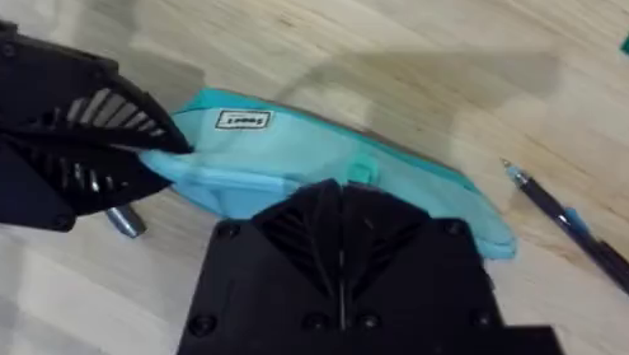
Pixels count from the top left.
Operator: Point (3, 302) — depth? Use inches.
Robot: 15 inches
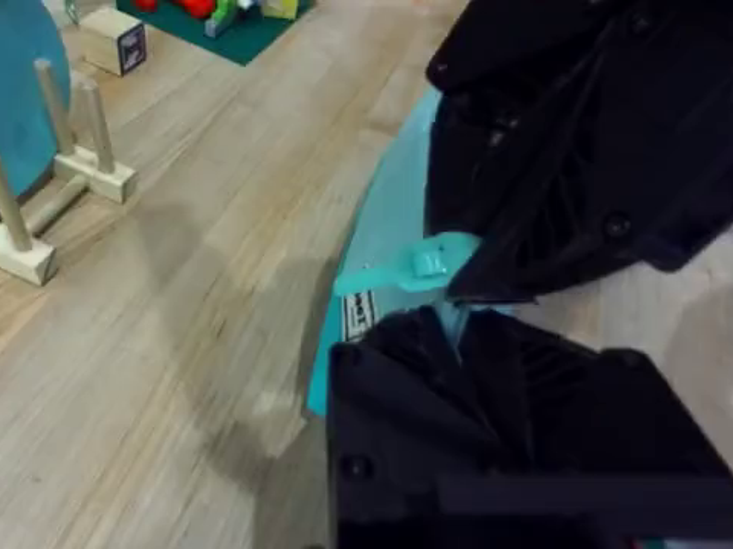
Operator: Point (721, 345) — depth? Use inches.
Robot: 14 inches
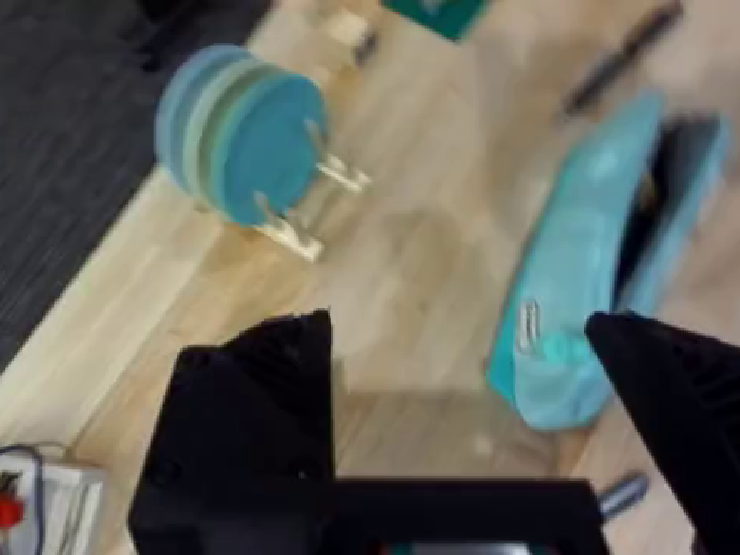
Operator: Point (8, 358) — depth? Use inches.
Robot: 54 inches
